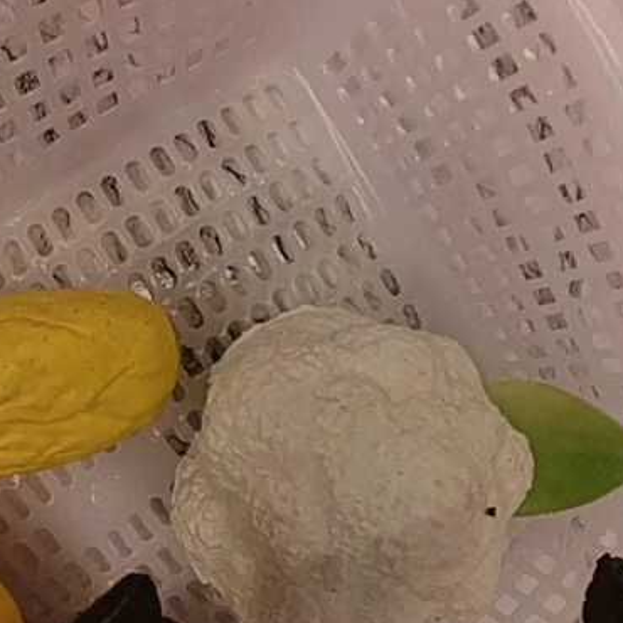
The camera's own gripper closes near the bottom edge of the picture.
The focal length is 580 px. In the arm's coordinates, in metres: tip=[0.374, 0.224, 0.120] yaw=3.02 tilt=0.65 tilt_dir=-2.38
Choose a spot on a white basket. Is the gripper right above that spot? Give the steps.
White basket: pixel (401, 120)
Going straight down, the gripper lands at: (293, 538)
Error right in the picture ≈ 0.050 m
Error up in the picture ≈ 0.120 m
Picture right, in the arm's axes = (cos(yaw), sin(yaw)) = (cos(3.02), sin(3.02)) = (-0.993, 0.121)
Picture up, in the arm's axes = (-sin(yaw), cos(yaw)) = (-0.121, -0.993)
Move = error right × picture right + error up × picture up = 0.050 × (-0.993, 0.121) + 0.120 × (-0.121, -0.993) = (-0.064, -0.113) m
New position = tip + move = (0.374, 0.224) + (-0.064, -0.113) = (0.310, 0.111) m
Distance to move = √((-0.064)² + (-0.113)²) = 0.130 m
Lined up (within 0.02 m)? 0.130 ≥ 0.02, so no
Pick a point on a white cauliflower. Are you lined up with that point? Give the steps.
White cauliflower: pixel (352, 479)
Going straight down, the gripper lands at: (293, 538)
Error right in the picture ≈ 0.013 m
Error up in the picture ≈ 0.015 m
Picture right, in the arm's axes = (cos(yaw), sin(yaw)) = (cos(3.02), sin(3.02)) = (-0.993, 0.121)
Picture up, in the arm's axes = (-sin(yaw), cos(yaw)) = (-0.121, -0.993)
Move = error right × picture right + error up × picture up = 0.013 × (-0.993, 0.121) + 0.015 × (-0.121, -0.993) = (-0.015, -0.013) m
New position = tip + move = (0.374, 0.224) + (-0.015, -0.013) = (0.359, 0.211) m
Distance to move = √((-0.015)² + (-0.013)²) = 0.01985 m
Lined up (within 0.02 m)? 0.01985 < 0.02, so yes
